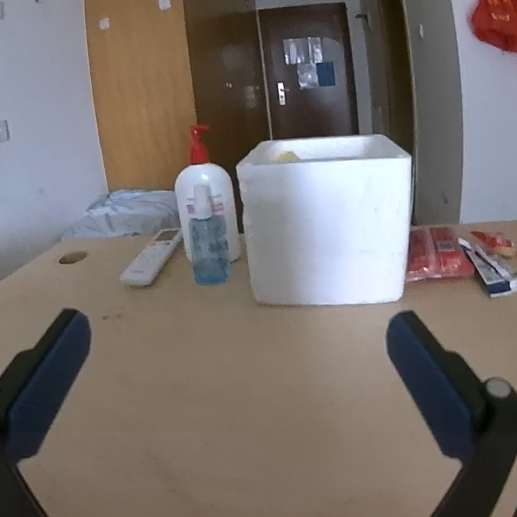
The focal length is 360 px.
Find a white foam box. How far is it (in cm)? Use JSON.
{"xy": [328, 216], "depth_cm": 34.3}
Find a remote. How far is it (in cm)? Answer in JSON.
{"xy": [148, 264], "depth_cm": 49.8}
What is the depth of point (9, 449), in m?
0.053
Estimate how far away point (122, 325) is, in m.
0.385
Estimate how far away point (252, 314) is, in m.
0.384
